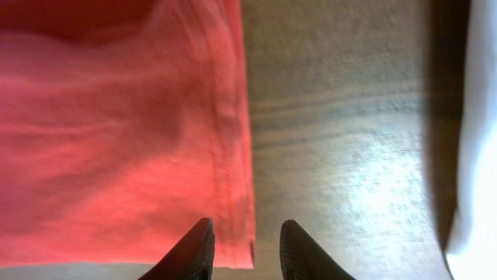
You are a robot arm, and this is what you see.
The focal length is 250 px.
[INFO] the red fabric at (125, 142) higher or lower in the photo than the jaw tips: higher
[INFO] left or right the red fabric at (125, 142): left
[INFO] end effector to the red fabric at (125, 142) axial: 4.9 centimeters
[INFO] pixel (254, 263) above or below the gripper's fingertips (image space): below
